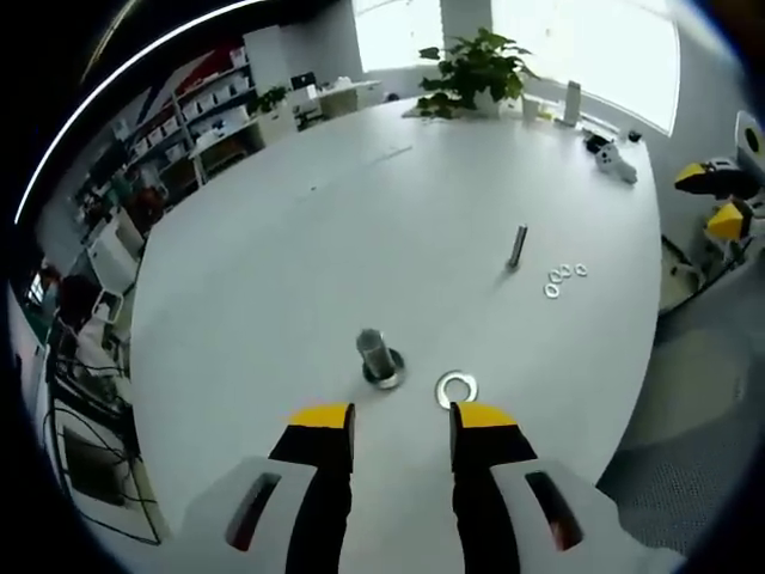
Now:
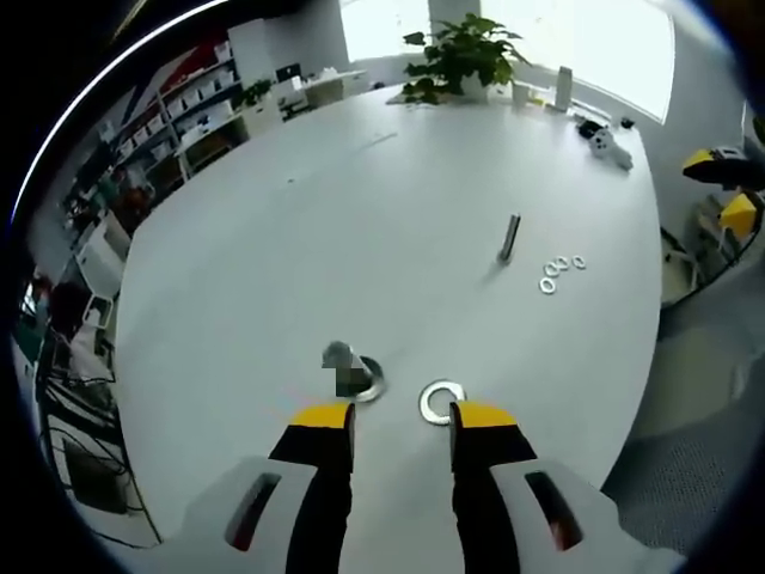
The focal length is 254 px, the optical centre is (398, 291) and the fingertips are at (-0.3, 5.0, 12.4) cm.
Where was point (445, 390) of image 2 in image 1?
[459, 380]
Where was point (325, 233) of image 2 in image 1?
[345, 240]
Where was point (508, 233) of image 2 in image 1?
[516, 243]
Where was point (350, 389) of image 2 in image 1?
[378, 374]
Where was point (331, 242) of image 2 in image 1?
[351, 247]
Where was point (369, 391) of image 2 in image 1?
[392, 379]
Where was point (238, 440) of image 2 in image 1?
[251, 433]
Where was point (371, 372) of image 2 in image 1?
[393, 362]
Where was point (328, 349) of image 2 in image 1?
[360, 336]
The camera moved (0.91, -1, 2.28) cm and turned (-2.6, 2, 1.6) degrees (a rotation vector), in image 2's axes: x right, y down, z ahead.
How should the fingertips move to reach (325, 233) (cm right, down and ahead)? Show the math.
Match in image 1: (345, 240)
Lens distortion: too large to triangulate
Depth ~ 30.7 cm
Right of the camera ~ -9.3 cm
Down from the camera ~ -7.3 cm
Offset = (right, down, depth) - fingertips = (-9.3, -7.3, 30.7) - (-0.3, 5.0, 12.4) = (-9.0, -12.3, 18.3) cm
Is that point where the fingertips would close? no
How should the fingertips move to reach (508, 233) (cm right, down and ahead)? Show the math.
Match in image 1: (516, 243)
Lens distortion: small
Corrected for the turn = (516, 243) rotated by (2.6, -2, -1.6) degrees = (505, 229)
Disparity in y = 229 - 233 = -4 px, too small to triangulate
Depth ~ 22.1 cm
Right of the camera ~ 10.5 cm
Down from the camera ~ -5.5 cm
Offset = (right, down, depth) - fingertips = (10.5, -5.5, 22.1) - (-0.3, 5.0, 12.4) = (10.8, -10.5, 9.7) cm
Is that point where the fingertips would close? no
